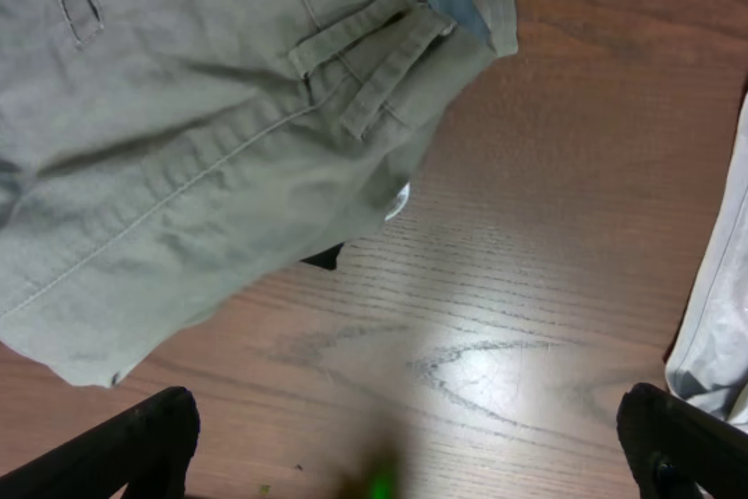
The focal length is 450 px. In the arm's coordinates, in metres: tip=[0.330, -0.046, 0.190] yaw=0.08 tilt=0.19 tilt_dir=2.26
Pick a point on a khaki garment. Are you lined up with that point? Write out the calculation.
Khaki garment: at (198, 132)
Going straight down, the gripper lands at: (442, 208)
Error right in the picture ~ -0.082 m
Error up in the picture ~ 0.052 m
Picture right, in the arm's axes = (cos(yaw), sin(yaw)) = (cos(0.08), sin(0.08)) = (0.997, 0.080)
Picture up, in the arm's axes = (-sin(yaw), cos(yaw)) = (-0.080, 0.997)
Move = error right * picture right + error up * picture up = -0.082 * (0.997, 0.080) + 0.052 * (-0.080, 0.997) = (-0.086, 0.045) m
Goal = tip + move = (0.330, -0.046) + (-0.086, 0.045) = (0.244, -0.001) m
Length of the move = sqrt((-0.086)**2 + 0.045**2) = 0.097 m
Lined up (within 0.02 m)? 0.097 >= 0.02, so no
